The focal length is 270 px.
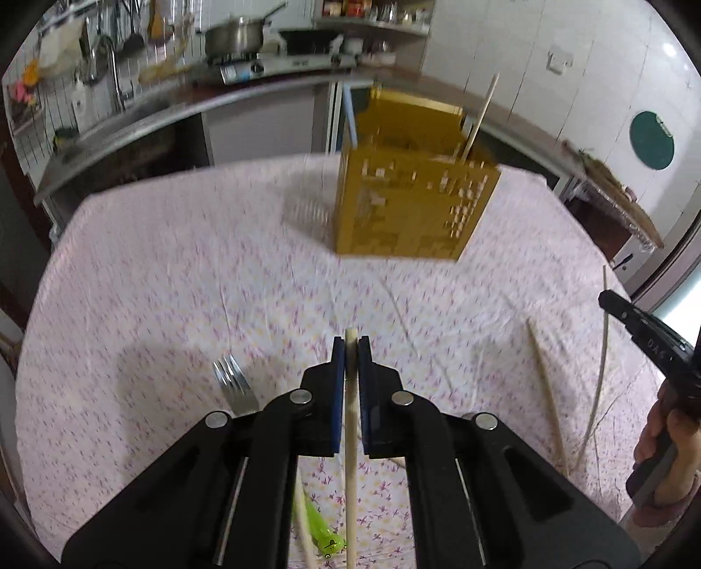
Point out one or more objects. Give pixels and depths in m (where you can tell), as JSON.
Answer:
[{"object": "green-handled utensil", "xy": [322, 529]}, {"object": "metal fork", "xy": [234, 385], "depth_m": 0.197}, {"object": "yellow perforated utensil holder", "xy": [412, 201], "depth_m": 0.248}, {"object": "wooden chopstick", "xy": [351, 459], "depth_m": 0.106}, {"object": "sink", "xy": [137, 114]}, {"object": "blue utensil handle", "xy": [350, 117], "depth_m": 0.224}]

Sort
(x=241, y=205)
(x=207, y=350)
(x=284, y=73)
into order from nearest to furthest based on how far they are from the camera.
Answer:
(x=207, y=350) → (x=241, y=205) → (x=284, y=73)

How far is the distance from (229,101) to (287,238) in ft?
2.51

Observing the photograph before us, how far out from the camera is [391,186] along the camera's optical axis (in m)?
0.23

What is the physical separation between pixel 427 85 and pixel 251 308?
4.672 feet

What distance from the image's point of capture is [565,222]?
440 millimetres

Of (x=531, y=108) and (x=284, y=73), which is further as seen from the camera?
(x=531, y=108)

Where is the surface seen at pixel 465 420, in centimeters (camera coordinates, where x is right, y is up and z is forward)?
(3.4, -4.2, 6.6)

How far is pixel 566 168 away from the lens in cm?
77.0

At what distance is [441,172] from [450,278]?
12.8 cm

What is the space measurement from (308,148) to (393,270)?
117.5 centimetres

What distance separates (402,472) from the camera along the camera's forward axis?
172 mm

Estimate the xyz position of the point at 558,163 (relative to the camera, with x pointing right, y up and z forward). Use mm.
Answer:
(853, 473, 785)

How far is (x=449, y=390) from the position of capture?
0.716ft

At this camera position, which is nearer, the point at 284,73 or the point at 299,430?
the point at 299,430

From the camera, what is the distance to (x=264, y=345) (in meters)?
0.22

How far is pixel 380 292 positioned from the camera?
0.903ft

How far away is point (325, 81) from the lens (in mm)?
933
